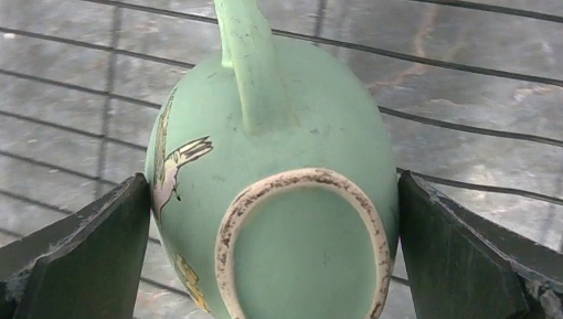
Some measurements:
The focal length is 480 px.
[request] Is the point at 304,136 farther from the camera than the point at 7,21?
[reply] no
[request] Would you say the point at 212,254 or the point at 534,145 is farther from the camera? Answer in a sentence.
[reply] Between the point at 534,145 and the point at 212,254, the one that lies farther from the camera is the point at 534,145.
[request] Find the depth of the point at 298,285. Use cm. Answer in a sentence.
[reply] The point at 298,285 appears at a camera distance of 11.5 centimeters.
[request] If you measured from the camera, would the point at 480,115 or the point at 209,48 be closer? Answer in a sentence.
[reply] Of the point at 480,115 and the point at 209,48, the one in front from the camera's view is the point at 480,115.
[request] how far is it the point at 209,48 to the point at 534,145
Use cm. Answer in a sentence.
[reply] The straight-line distance between the point at 209,48 and the point at 534,145 is 18.1 centimeters.
